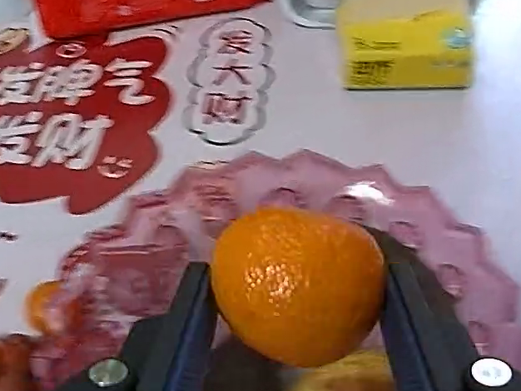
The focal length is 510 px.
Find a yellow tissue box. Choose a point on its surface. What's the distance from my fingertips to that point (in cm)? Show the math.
Where the fingertips would meet: at (300, 282), depth ≈ 12.9 cm
Yellow tissue box: at (404, 29), depth ≈ 48.5 cm
Ahead = object depth − fingertip depth = 48.5 − 12.9 = 35.6 cm
Right of the fingertips ≈ 10.5 cm
Down from the fingertips ≈ -14.8 cm
Straight-line distance = √(ahead² + right² + down²) = √(35.6² + 10.5² + (-14.8)²) = 40.0 cm
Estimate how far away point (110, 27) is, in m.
0.58
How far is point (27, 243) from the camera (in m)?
0.37
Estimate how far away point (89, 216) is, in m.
0.39
